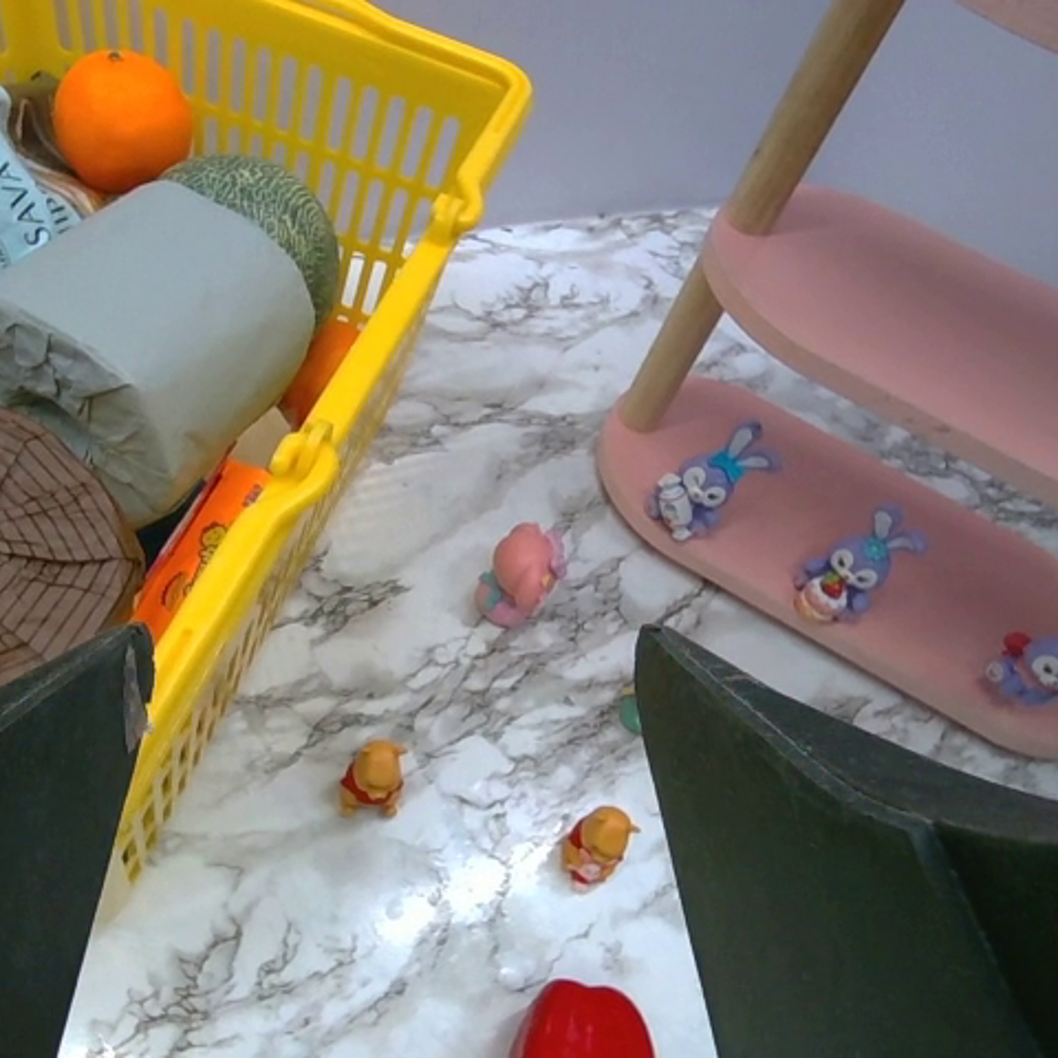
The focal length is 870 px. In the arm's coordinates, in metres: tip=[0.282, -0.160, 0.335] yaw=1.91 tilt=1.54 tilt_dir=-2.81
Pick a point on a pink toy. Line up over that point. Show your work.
Pink toy: pixel (532, 563)
Going straight down, the gripper lands at: (279, 996)
Error right in the image: about 0.119 m
Error up in the image: about 0.219 m
Image right, in the arm's axes = (cos(yaw), sin(yaw)) = (cos(1.91), sin(1.91)) = (-0.333, 0.943)
Image up, in the arm's axes = (-sin(yaw), cos(yaw)) = (-0.943, -0.333)
Move = error right * image right + error up * image up = 0.119 * (-0.333, 0.943) + 0.219 * (-0.943, -0.333) = (-0.246, 0.039) m
New position = tip + move = (0.282, -0.160) + (-0.246, 0.039) = (0.036, -0.121) m
Length of the move = sqrt((-0.246)^2 + 0.039^2) = 0.249 m
Lined up before the move (within 0.02 m)? 0.249 >= 0.02, so no
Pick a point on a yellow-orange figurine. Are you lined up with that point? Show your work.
Yellow-orange figurine: pixel (369, 783)
Going straight down, the gripper lands at: (279, 996)
Error right in the image: about 0.033 m
Error up in the image: about 0.089 m
Image right, in the arm's axes = (cos(yaw), sin(yaw)) = (cos(1.91), sin(1.91)) = (-0.333, 0.943)
Image up, in the arm's axes = (-sin(yaw), cos(yaw)) = (-0.943, -0.333)
Move = error right * image right + error up * image up = 0.033 * (-0.333, 0.943) + 0.089 * (-0.943, -0.333) = (-0.095, 0.001) m
New position = tip + move = (0.282, -0.160) + (-0.095, 0.001) = (0.187, -0.159) m
Length of the move = sqrt((-0.095)^2 + 0.001^2) = 0.095 m
Lined up (within 0.02 m)? 0.095 >= 0.02, so no
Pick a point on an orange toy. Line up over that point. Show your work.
Orange toy: pixel (120, 104)
Going straight down, the gripper lands at: (279, 996)
Error right in the image: about -0.139 m
Error up in the image: about 0.390 m
Image right, in the arm's axes = (cos(yaw), sin(yaw)) = (cos(1.91), sin(1.91)) = (-0.333, 0.943)
Image up, in the arm's axes = (-sin(yaw), cos(yaw)) = (-0.943, -0.333)
Move = error right * image right + error up * image up = -0.139 * (-0.333, 0.943) + 0.390 * (-0.943, -0.333) = (-0.321, -0.261) m
New position = tip + move = (0.282, -0.160) + (-0.321, -0.261) = (-0.039, -0.421) m
Length of the move = sqrt((-0.321)^2 + (-0.261)^2) = 0.414 m
Lined up before the move (within 0.02 m)? 0.414 >= 0.02, so no
